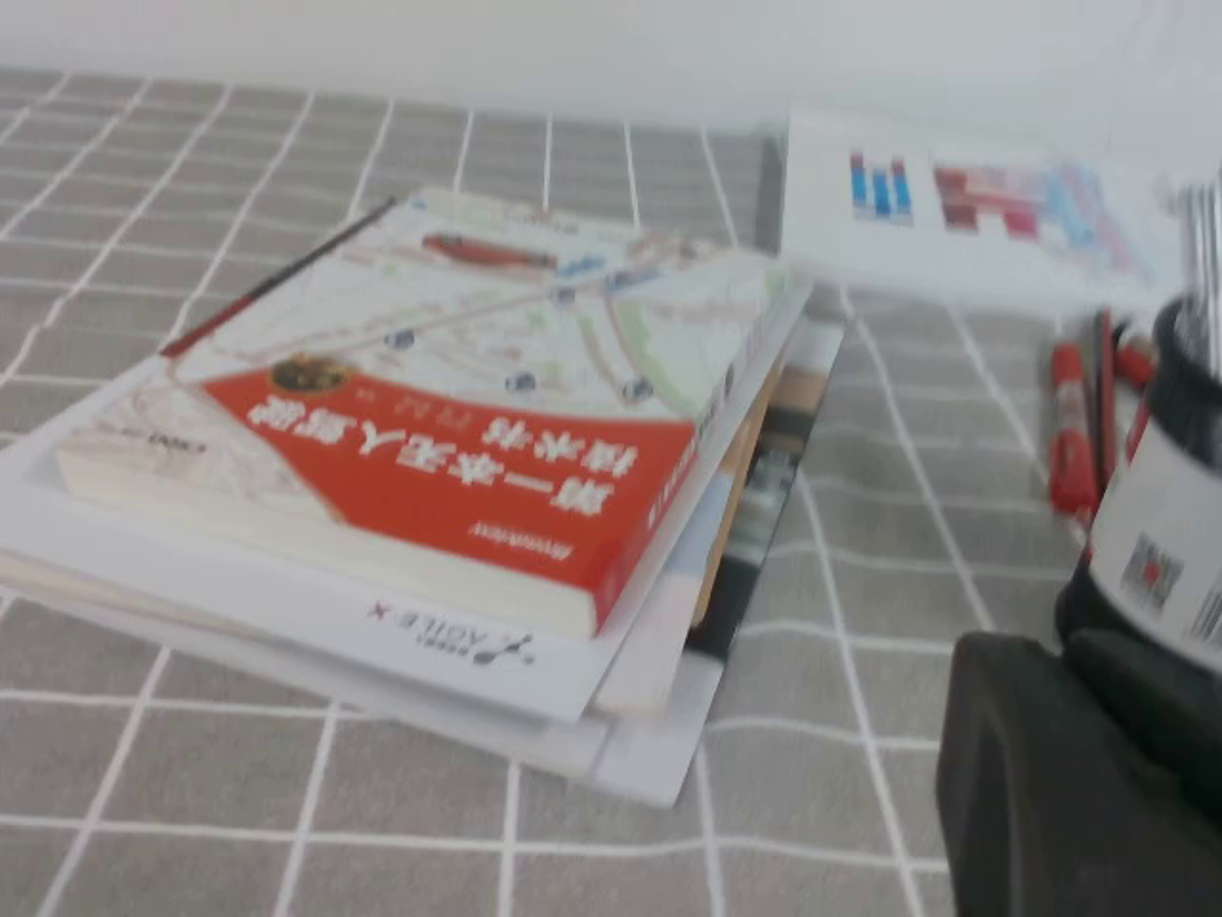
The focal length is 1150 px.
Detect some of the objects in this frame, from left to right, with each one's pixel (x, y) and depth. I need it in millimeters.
red and white book: [484, 405]; 379 mm
white magazine: [917, 209]; 616 mm

